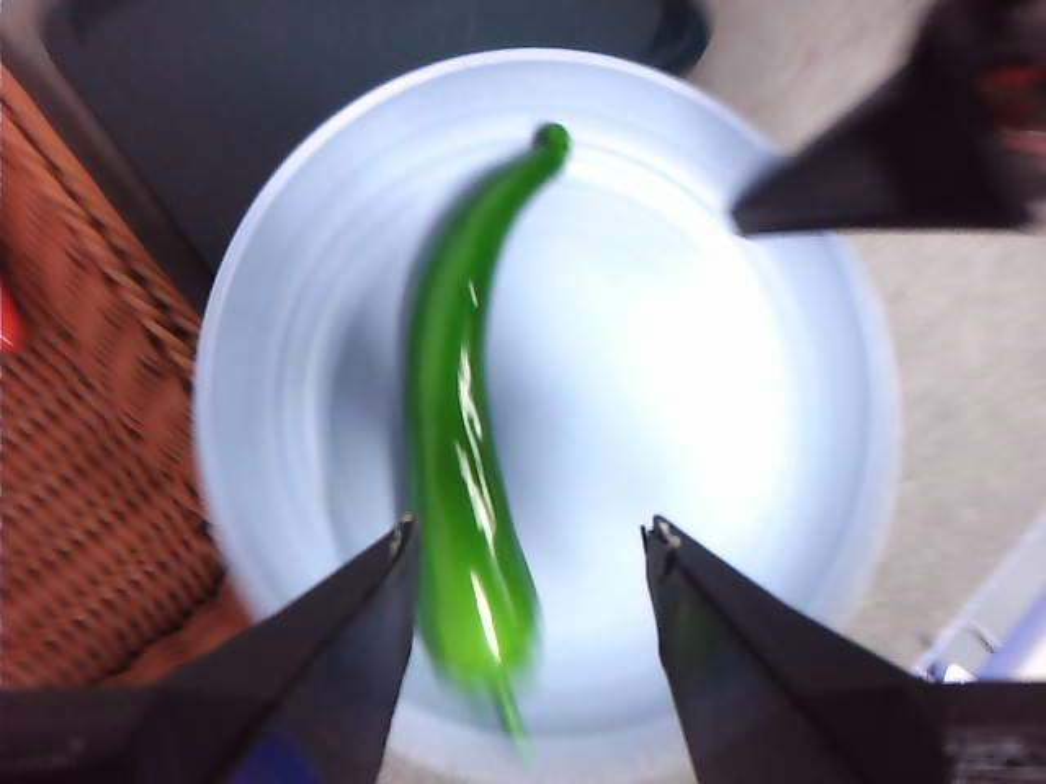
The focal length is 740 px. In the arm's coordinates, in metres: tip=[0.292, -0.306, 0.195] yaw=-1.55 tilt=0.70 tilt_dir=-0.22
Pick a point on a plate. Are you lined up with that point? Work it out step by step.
Plate: at (736, 410)
Spot straight below the gripper: (471, 600)
Gap right in the image: about 0.108 m
Gap up in the image: about 0.075 m
Image right, in the arm's axes = (cos(yaw), sin(yaw)) = (cos(-1.55), sin(-1.55)) = (0.021, -1.000)
Image up, in the arm's axes = (-sin(yaw), cos(yaw)) = (1.000, 0.021)
Move = gap right * image right + gap up * image up = 0.108 * (0.021, -1.000) + 0.075 * (1.000, 0.021) = (0.077, -0.106) m
Goal = tip + move = (0.292, -0.306) + (0.077, -0.106) = (0.369, -0.412) m
Distance to move = sqrt(0.077^2 + (-0.106)^2) = 0.131 m
Lined up (within 0.02 m)? 0.131 >= 0.02, so no
